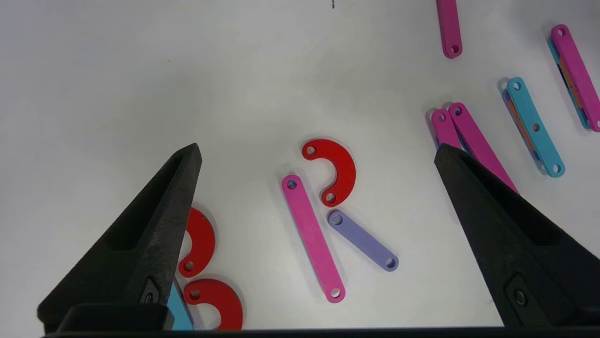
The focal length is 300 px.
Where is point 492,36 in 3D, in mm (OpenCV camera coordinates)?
(220, -147, 337)

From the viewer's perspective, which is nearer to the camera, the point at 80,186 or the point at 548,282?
the point at 548,282

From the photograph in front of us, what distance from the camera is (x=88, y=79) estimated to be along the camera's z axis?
0.285m

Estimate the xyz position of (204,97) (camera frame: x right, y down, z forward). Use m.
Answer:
(-0.091, -0.068, 0.297)

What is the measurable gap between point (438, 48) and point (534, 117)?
12.8 cm

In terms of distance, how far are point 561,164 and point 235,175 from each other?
0.352 meters

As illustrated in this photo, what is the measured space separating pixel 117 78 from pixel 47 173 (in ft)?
0.358

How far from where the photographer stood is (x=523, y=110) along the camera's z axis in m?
0.326

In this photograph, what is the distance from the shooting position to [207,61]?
299 mm

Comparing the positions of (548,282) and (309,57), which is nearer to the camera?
(548,282)

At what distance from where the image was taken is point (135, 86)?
0.290 m

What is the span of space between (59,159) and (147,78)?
111 millimetres

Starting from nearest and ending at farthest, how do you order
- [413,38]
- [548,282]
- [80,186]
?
[548,282], [80,186], [413,38]

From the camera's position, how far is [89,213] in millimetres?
279

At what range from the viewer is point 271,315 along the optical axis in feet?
0.967

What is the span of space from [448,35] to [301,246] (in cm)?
27.2

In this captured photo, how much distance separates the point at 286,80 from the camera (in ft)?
1.008

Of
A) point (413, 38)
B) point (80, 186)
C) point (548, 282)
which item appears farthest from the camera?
point (413, 38)

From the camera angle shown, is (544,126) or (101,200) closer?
(101,200)

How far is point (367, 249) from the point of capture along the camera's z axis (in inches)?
11.98

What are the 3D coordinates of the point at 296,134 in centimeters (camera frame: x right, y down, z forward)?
(0.0, -3.2, 30.6)

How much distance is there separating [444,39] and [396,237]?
0.218 m

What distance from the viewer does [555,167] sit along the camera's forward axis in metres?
0.330
